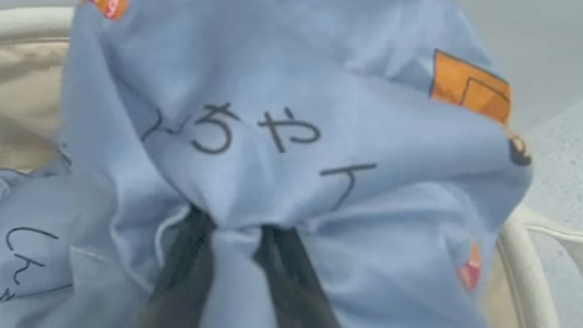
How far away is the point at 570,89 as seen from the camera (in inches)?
13.93

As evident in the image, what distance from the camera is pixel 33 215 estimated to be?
0.628ft

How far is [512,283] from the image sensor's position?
0.24m

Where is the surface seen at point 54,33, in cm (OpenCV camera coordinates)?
(-10.0, -5.5, 22.0)

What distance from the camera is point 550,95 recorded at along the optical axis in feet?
1.18

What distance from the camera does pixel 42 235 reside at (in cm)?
19.3

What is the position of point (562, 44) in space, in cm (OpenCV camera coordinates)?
(14.7, -6.5, 30.1)

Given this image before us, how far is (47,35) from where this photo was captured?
220 millimetres

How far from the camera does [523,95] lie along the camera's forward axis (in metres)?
0.35

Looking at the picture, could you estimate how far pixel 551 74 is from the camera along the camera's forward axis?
332 millimetres

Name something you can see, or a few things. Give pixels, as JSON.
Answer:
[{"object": "light-blue printed clothes", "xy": [281, 96]}]
